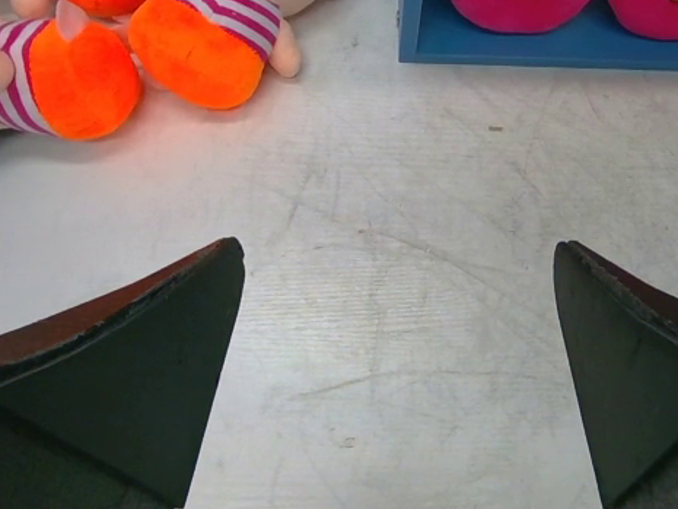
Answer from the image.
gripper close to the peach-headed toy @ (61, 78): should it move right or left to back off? right
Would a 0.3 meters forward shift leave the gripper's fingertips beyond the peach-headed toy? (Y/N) Y
